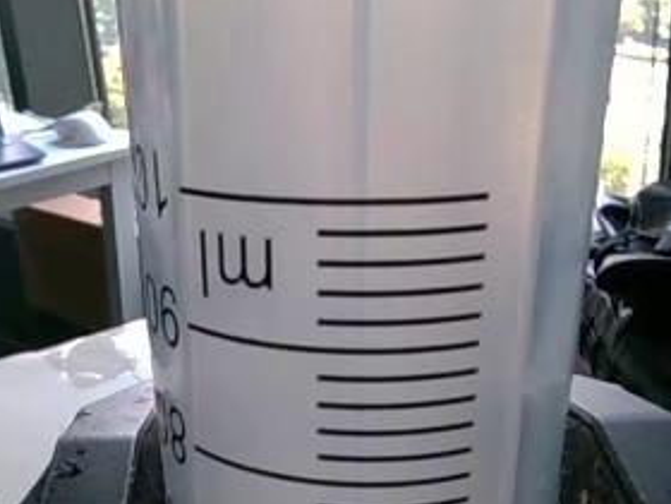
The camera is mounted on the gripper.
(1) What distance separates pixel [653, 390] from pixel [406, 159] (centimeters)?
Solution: About 36.8 cm
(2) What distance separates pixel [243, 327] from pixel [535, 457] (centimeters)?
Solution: About 2.4 cm
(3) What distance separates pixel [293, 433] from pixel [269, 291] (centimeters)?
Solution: About 1.0 cm
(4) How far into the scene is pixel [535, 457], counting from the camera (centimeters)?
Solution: About 7.1 cm
